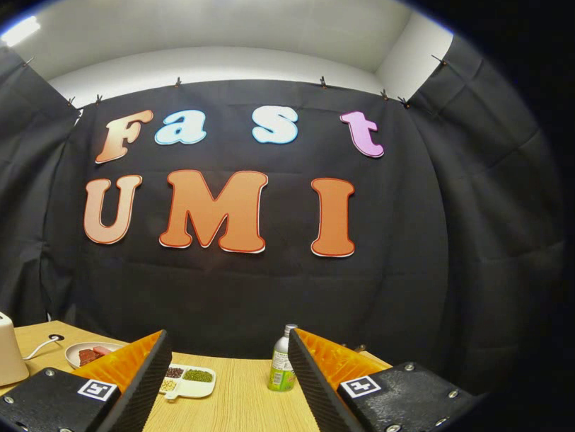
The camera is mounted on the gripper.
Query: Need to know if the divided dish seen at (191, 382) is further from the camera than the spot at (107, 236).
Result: No
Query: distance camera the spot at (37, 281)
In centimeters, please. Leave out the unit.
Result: 55.0
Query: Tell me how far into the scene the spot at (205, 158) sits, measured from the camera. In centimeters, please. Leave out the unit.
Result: 86.0
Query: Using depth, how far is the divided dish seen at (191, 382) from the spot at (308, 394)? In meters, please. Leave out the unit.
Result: 0.450
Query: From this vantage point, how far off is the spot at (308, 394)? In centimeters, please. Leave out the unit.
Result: 8.0
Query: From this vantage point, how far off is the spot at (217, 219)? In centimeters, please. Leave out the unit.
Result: 77.8
